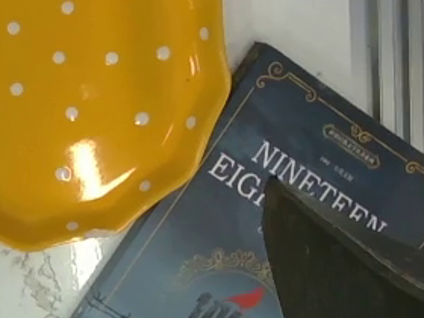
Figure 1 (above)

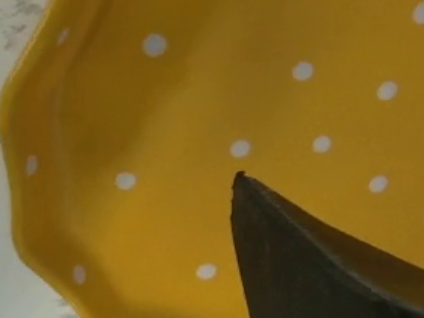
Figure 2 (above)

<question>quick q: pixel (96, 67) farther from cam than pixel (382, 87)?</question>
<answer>No</answer>
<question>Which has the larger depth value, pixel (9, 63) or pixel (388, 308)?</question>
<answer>The farther one is pixel (9, 63).</answer>
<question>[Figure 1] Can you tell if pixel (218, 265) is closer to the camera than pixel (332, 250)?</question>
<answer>No</answer>
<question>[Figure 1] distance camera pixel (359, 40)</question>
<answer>Pixel (359, 40) sits about 14.3 inches away.</answer>
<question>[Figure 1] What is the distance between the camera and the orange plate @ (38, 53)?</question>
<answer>The depth is 11.8 inches.</answer>
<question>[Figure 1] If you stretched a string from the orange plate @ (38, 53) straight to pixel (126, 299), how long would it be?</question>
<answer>About 5.6 inches apart.</answer>
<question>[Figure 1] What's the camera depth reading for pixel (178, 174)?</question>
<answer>12.6 inches.</answer>
